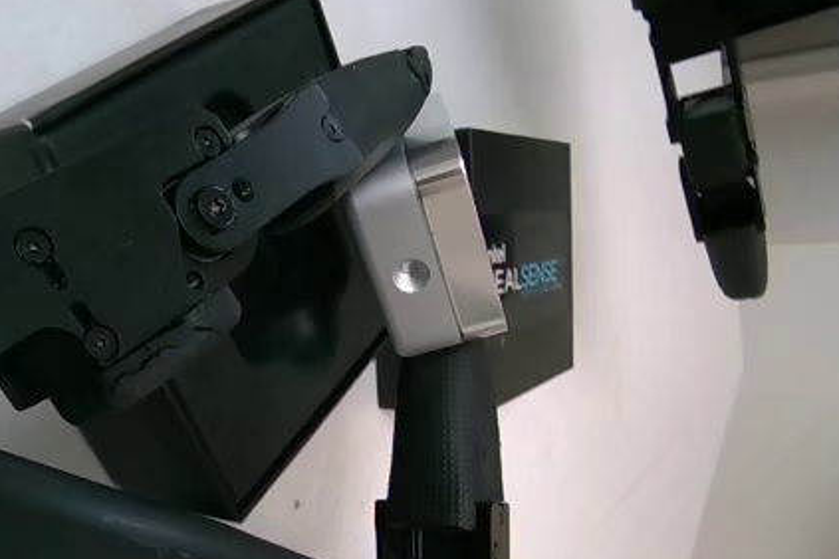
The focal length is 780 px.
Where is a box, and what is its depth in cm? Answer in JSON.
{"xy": [518, 175], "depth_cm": 26.5}
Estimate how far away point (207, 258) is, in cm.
9.5
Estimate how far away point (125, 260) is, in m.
0.086
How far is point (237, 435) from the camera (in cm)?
16.1
